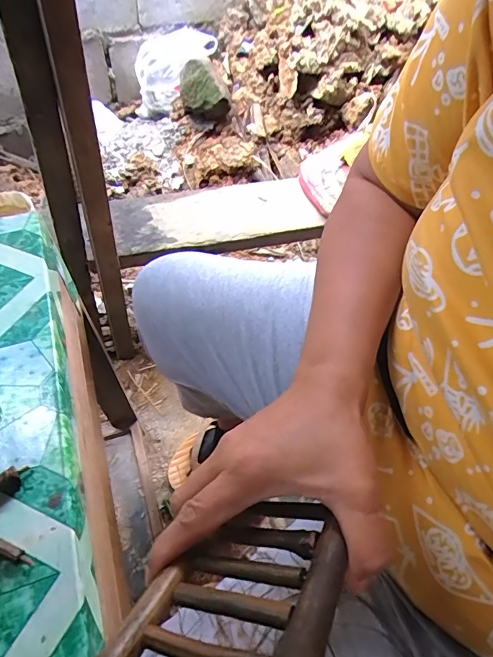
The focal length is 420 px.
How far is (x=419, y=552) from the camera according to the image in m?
0.28

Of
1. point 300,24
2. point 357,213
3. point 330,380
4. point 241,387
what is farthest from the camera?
point 300,24

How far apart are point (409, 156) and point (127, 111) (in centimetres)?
146.5

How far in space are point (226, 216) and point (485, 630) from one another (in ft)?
2.72

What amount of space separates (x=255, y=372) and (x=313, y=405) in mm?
199

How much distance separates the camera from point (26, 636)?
0.23 m

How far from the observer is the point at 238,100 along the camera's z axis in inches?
52.78

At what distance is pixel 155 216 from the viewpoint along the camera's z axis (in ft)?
3.01

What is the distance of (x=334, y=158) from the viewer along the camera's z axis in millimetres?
1014

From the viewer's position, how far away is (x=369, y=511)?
0.21 metres

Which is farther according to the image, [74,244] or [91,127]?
[74,244]

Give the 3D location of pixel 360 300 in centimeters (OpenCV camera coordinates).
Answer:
(8.2, -2.0, 30.3)

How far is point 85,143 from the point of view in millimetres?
566

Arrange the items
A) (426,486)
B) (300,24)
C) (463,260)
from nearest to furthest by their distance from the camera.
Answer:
(463,260) → (426,486) → (300,24)

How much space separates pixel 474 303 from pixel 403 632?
0.24m

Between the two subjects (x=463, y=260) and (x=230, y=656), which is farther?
(x=463, y=260)

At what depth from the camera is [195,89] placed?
1213 mm

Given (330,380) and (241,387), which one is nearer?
(330,380)

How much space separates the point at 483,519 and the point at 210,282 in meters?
0.33

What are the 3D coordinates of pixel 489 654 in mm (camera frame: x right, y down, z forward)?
(153, 205, 265)

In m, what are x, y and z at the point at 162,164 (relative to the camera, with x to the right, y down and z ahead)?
(-0.260, -0.507, 1.302)

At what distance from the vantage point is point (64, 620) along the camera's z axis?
0.24 meters

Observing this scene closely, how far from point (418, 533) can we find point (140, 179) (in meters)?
1.22
